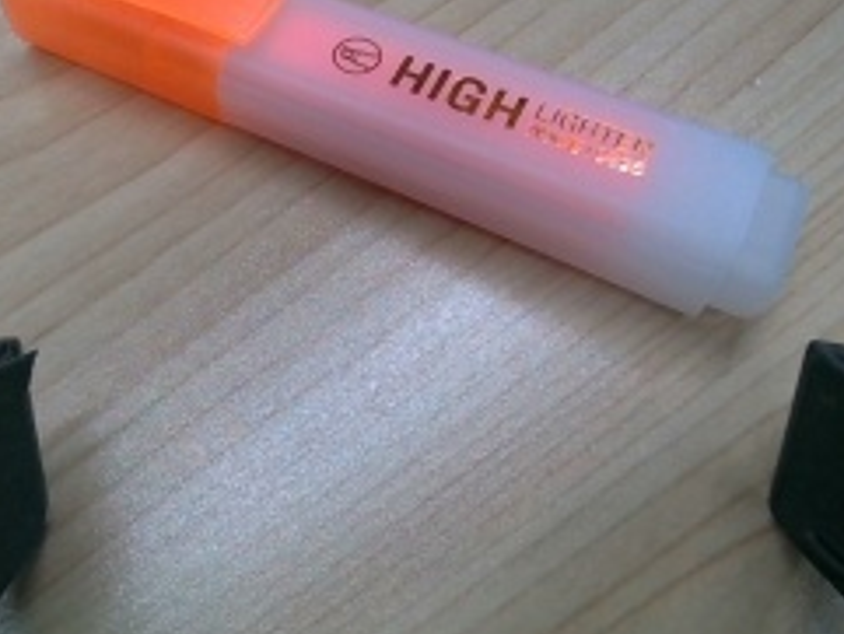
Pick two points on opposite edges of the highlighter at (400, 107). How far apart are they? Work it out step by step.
True span ≈ 2.2 cm
Edge pixels: (373, 181), (429, 34)
Apparent span = √((429 − 373)² + (181 − 34)²) = 157 px
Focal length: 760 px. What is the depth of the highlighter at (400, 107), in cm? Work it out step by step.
Distance from the camera = focal length × true span ÷ apparent span = 760 × 2.2 ÷ 157 = 10.6 cm
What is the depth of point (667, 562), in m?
0.093
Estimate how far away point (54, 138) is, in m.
0.117
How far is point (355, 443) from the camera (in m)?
0.099
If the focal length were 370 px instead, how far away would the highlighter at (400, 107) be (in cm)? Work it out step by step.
Distance from the camera = focal length × true span ÷ apparent span = 370 × 2.2 ÷ 157 = 5.2 cm
